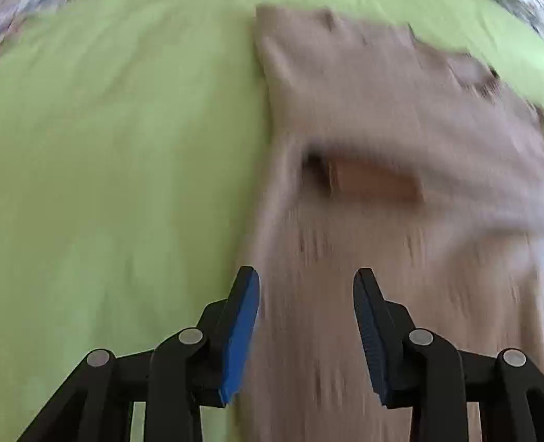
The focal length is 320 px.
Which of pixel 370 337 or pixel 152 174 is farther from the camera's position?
pixel 152 174

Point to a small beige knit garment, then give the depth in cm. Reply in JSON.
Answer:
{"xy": [416, 167], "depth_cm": 20.5}

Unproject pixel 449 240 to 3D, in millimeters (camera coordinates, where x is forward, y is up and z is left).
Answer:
(193, -16, -119)

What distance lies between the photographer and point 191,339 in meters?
0.080

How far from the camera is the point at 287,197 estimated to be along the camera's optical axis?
0.595ft

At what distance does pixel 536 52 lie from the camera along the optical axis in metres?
0.377

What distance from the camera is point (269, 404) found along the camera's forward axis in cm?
13.1

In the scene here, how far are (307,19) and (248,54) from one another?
7.1 cm

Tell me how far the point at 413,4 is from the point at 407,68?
0.614 ft

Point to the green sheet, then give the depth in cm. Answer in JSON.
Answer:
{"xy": [79, 183], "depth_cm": 16.3}

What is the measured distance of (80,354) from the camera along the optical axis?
12.5 cm

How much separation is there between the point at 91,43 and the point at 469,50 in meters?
0.481

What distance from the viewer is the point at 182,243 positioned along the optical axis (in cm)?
16.4

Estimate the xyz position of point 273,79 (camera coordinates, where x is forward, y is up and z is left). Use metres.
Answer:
(0.220, 0.103, 0.000)

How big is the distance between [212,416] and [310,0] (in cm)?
40.5

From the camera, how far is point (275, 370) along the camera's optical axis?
13.9 cm

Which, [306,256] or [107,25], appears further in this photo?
[107,25]

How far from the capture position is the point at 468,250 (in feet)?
0.636

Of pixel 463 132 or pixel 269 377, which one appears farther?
pixel 463 132
